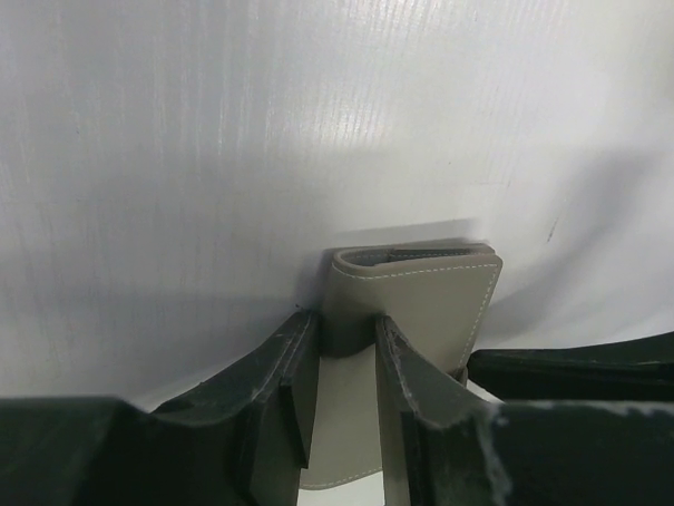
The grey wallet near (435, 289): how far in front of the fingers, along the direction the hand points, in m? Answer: approximately 0.01 meters
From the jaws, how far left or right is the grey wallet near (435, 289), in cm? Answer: 3 centimeters to the right
